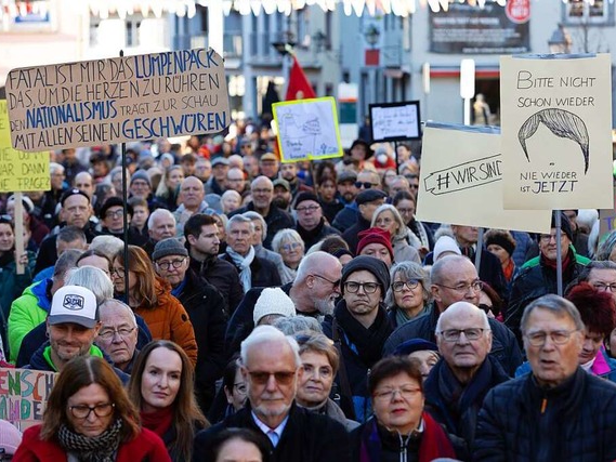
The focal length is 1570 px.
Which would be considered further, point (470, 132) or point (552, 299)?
point (470, 132)

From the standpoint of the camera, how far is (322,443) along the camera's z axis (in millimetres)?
6164

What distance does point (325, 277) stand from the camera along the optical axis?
9.21 m

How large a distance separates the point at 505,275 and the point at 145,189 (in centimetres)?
651

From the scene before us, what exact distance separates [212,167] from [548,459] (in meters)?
15.0

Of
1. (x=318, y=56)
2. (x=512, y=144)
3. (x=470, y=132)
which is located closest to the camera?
(x=512, y=144)

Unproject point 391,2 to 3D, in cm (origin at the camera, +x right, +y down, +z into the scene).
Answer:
(97, -264, 1818)

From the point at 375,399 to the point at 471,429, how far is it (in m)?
0.55

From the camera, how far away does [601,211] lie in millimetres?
12983

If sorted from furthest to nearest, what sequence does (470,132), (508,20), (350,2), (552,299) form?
(508,20), (350,2), (470,132), (552,299)

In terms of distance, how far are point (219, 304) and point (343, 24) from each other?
52.6m

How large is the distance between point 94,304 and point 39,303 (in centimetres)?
189

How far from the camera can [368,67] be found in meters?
54.6

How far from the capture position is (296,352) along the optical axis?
6.15 m

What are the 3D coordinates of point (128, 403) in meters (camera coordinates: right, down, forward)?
(-0.71, 0.68, 6.23)

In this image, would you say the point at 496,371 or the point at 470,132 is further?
the point at 470,132

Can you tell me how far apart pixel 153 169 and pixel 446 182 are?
10.3 metres

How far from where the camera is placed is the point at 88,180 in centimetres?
1737

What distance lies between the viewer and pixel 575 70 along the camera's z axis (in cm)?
882

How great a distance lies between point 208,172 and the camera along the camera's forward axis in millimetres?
20833

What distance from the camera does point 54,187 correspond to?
1826 cm

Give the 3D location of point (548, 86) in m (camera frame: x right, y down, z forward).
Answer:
(1.35, -0.82, 8.84)
